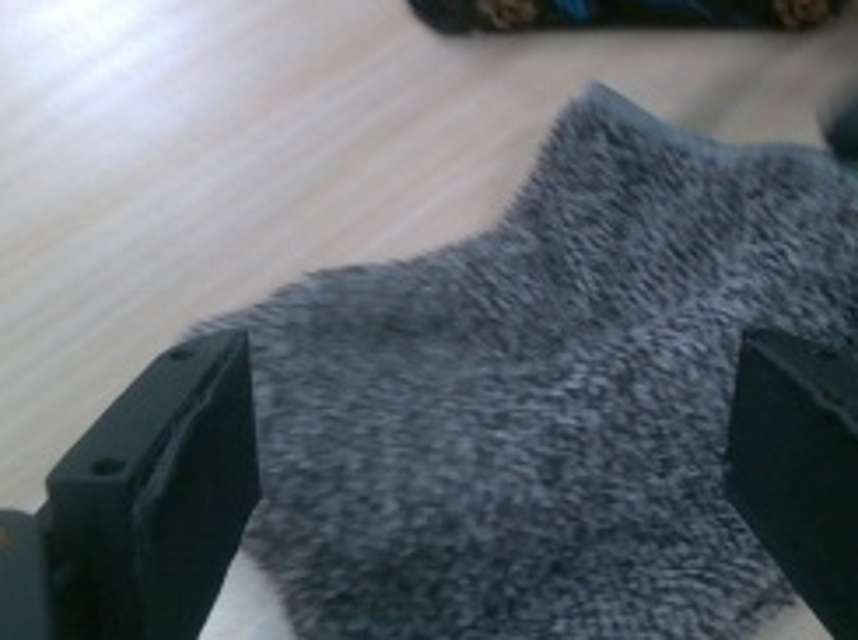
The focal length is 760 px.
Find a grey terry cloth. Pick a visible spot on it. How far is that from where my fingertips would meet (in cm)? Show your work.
Where the fingertips would meet: at (481, 382), depth ≈ 11.4 cm
Grey terry cloth: at (506, 550), depth ≈ 11.6 cm
Ahead = object depth - fingertip depth = 11.6 - 11.4 = 0.2 cm
Right of the fingertips ≈ 0.4 cm
Down from the fingertips ≈ 2.6 cm
Total distance = √(ahead² + right² + down²) = √(0.2² + 0.4² + 2.6²) = 2.6 cm
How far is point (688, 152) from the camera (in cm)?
16.5
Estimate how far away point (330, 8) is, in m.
0.230
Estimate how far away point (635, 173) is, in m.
0.166
